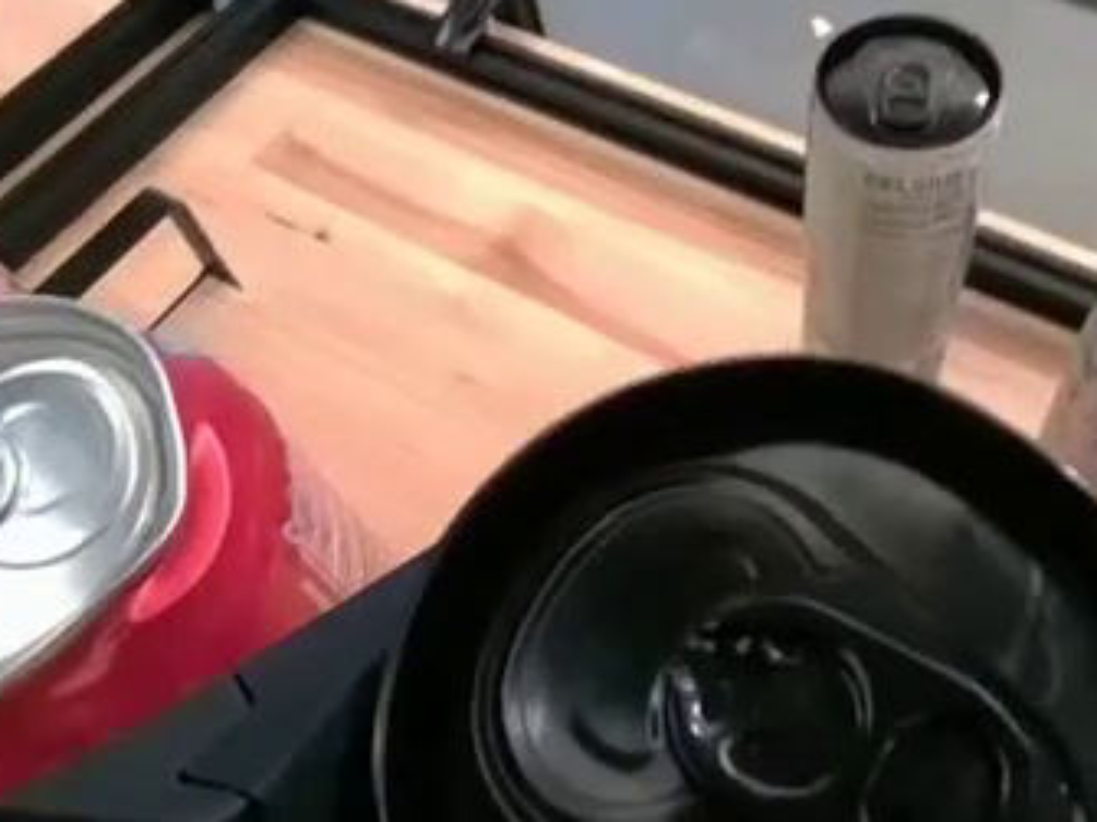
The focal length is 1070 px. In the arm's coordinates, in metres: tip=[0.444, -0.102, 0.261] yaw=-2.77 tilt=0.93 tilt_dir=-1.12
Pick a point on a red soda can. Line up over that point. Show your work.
Red soda can: pixel (24, 532)
Going straight down, the gripper lands at: (807, 583)
Offset right in the picture ≈ -0.087 m
Offset up in the picture ≈ 0.008 m
Picture right, in the arm's axes = (cos(yaw), sin(yaw)) = (cos(-2.77), sin(-2.77)) = (-0.932, -0.363)
Picture up, in the arm's axes = (-sin(yaw), cos(yaw)) = (0.363, -0.932)
Move = offset right × picture right + offset up × picture up = -0.087 × (-0.932, -0.363) + 0.008 × (0.363, -0.932) = (0.084, 0.024) m
Target = tip + move = (0.444, -0.102) + (0.084, 0.024) = (0.528, -0.078) m
Length of the move = √(0.084² + 0.024²) = 0.087 m
Lined up before the move (within 0.02 m)? 0.087 ≥ 0.02, so no
